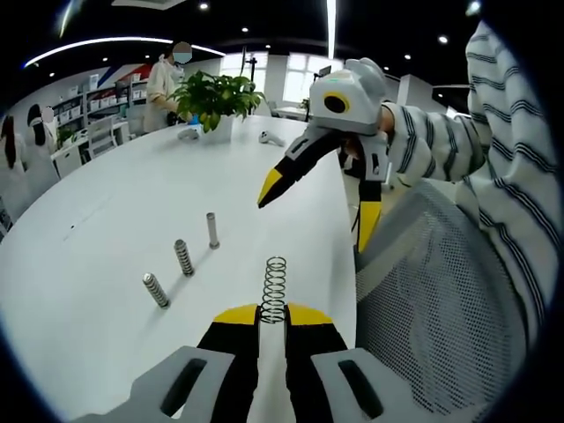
The distance between the camera and point column 212, row 122 comes out to 0.64 m.
distance from point column 233, row 92 to point column 293, row 63 is roughly 5.29 m
Measured point to point, point column 367, row 72 and point column 185, row 168 are 0.52 m apart.
Looking through the camera, point column 233, row 92 is about 0.59 m away.
